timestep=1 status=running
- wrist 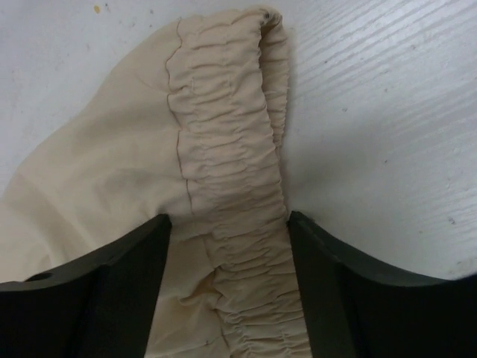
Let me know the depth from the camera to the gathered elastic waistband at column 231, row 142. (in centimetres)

Approx. 13.5 cm.

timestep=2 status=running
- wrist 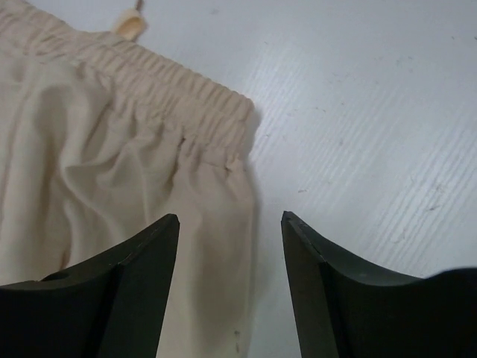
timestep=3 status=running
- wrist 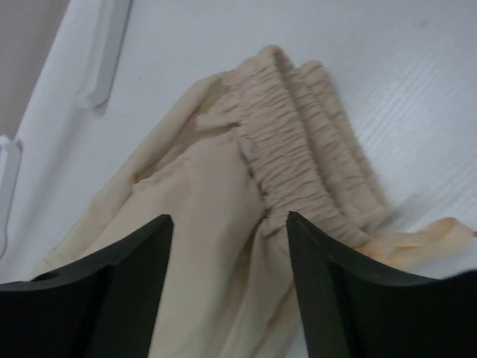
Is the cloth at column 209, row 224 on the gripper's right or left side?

Left.

